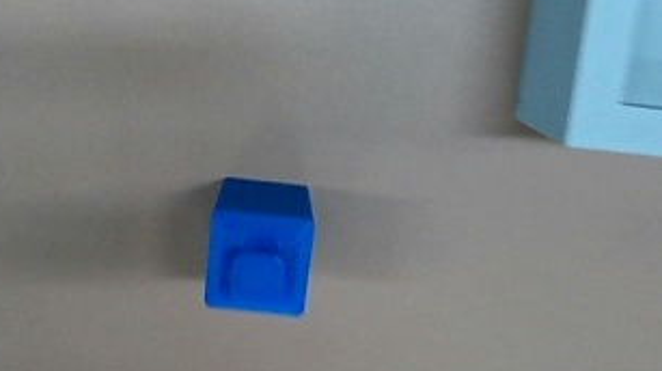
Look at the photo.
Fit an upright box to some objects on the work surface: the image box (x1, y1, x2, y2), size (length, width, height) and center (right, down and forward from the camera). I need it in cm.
1. blue cube: [205, 177, 315, 315], [4.9, 4.5, 8.1], [-3.4, 2.5, 40.3] cm

